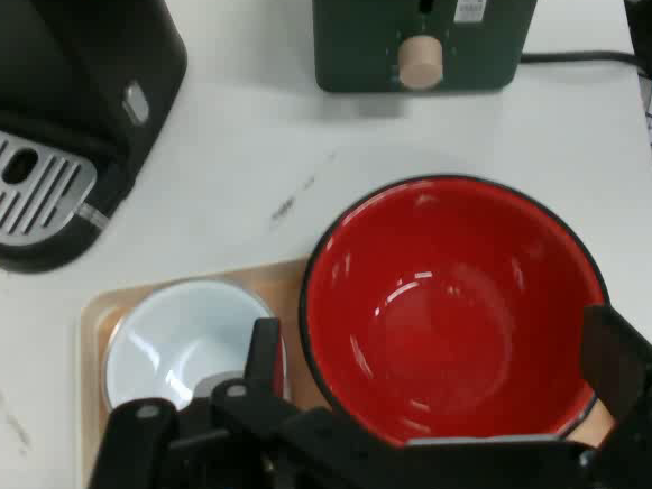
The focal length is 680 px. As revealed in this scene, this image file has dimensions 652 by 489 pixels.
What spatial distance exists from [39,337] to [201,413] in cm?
31.4

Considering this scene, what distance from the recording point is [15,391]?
399mm

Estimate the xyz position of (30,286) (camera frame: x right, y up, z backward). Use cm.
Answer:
(-18.5, -2.6, -42.6)

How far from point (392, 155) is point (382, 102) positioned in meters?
0.04

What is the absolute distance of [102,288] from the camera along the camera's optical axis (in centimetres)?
42.3

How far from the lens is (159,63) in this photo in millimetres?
442

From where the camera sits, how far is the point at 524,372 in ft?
1.21

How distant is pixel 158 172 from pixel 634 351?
36.2 cm

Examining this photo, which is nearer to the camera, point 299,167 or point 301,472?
point 301,472

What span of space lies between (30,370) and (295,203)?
190 mm

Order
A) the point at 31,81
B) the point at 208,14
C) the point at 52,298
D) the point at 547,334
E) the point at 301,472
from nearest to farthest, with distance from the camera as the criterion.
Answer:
the point at 301,472 < the point at 547,334 < the point at 31,81 < the point at 52,298 < the point at 208,14

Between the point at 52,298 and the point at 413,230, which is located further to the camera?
the point at 52,298

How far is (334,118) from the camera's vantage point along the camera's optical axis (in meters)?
0.47

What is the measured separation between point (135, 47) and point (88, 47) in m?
0.05

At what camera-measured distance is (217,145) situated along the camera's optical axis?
0.46 meters

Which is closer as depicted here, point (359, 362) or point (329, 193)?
point (359, 362)

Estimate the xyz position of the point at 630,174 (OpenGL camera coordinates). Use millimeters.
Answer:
(194, 45, -442)

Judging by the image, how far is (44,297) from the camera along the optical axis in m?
0.42

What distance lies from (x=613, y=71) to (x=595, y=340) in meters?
0.36

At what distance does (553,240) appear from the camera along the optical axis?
0.35 meters

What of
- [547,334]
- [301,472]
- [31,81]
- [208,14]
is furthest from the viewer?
[208,14]

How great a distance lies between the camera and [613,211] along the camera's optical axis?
0.43 meters

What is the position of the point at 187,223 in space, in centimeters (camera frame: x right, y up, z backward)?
(-8.9, 1.3, -43.9)
